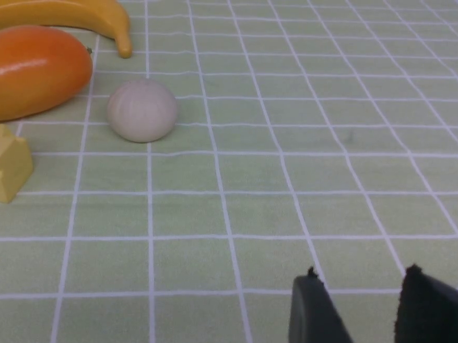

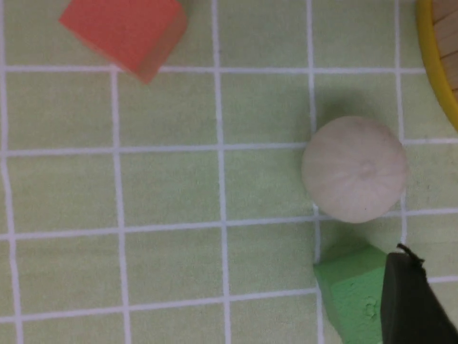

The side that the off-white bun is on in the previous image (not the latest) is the left.
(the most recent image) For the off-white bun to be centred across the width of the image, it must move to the left.
